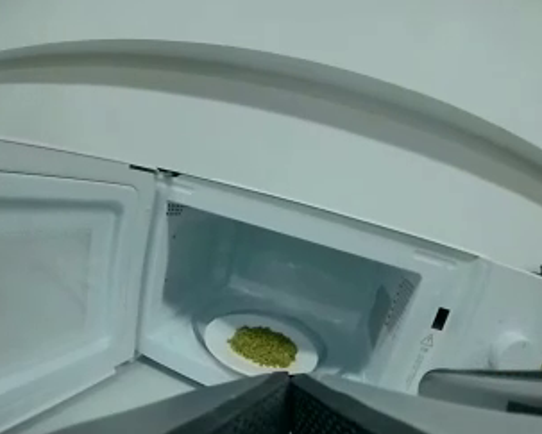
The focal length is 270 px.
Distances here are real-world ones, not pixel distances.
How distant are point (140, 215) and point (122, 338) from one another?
14.8 cm

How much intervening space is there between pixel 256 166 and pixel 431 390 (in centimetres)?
102.1

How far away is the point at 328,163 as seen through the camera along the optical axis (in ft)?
3.420

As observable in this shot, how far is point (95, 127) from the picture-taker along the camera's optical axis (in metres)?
1.173

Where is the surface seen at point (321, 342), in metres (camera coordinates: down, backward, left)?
(0.206, -0.410, -0.081)

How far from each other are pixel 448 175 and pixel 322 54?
668 mm

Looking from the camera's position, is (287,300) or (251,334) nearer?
(251,334)

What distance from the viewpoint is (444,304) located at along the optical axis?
217mm

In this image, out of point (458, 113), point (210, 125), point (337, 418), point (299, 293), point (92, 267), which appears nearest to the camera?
point (337, 418)

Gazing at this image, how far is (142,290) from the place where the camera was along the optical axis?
11.92 inches

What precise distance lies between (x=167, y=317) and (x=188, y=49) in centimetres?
105.6

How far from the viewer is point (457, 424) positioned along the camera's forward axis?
54 millimetres

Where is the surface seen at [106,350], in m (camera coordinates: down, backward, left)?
(0.145, -0.257, 0.186)

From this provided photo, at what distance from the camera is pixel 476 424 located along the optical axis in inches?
2.03

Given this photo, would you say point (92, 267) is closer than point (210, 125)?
Yes

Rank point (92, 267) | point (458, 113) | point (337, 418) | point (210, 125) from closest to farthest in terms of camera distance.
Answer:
point (337, 418) < point (92, 267) < point (458, 113) < point (210, 125)

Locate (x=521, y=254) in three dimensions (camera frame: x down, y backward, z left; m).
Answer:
(0.140, -0.913, -1.104)

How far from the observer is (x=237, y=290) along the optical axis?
545 millimetres

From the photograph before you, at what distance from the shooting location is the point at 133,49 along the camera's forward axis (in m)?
1.053

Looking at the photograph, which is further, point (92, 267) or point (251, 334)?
point (251, 334)

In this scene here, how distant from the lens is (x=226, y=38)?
925mm

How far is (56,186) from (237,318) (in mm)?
291

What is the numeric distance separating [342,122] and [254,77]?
0.401 meters
